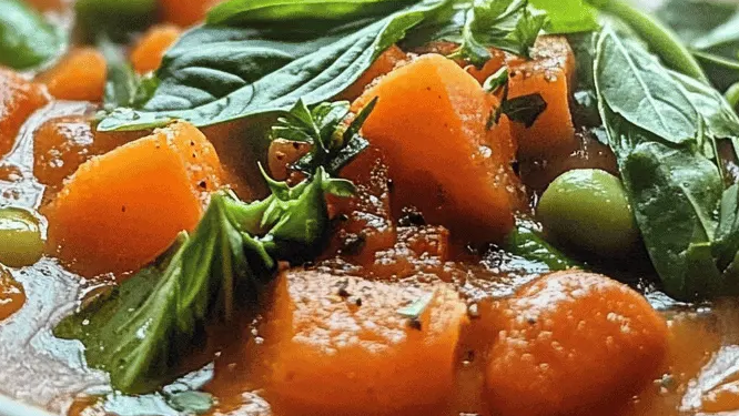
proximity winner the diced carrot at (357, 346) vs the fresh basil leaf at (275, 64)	The diced carrot
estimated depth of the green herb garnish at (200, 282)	20.9cm
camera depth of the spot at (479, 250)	22.4cm
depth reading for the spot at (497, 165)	22.6cm
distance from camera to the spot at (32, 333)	21.7cm
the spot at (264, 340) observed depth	21.1cm
